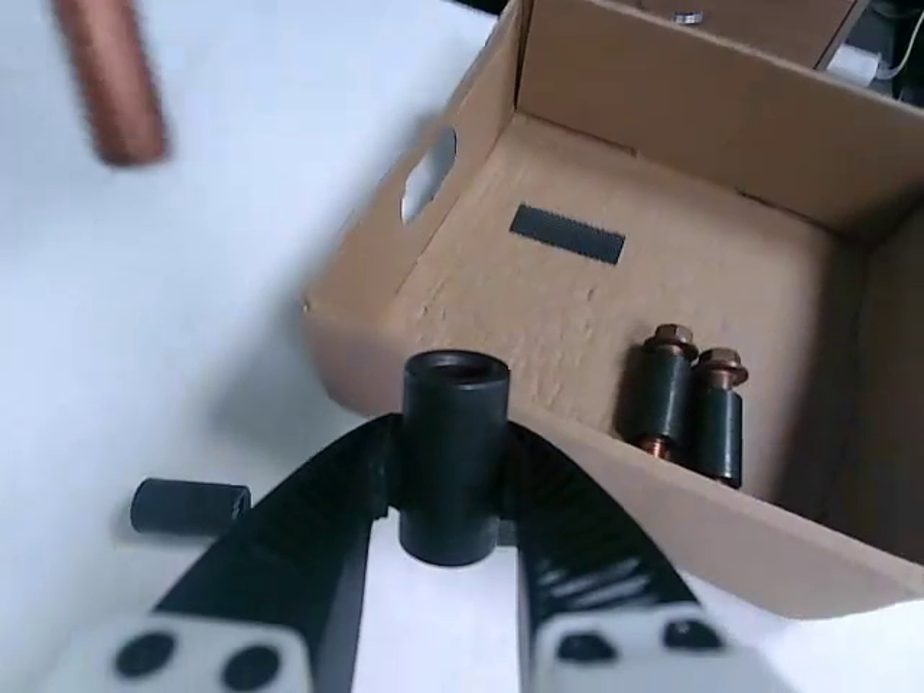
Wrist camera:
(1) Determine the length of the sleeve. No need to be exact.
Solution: ~4 cm
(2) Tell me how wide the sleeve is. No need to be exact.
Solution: ~2 cm
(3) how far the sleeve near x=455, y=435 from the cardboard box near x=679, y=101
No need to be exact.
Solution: ~22 cm
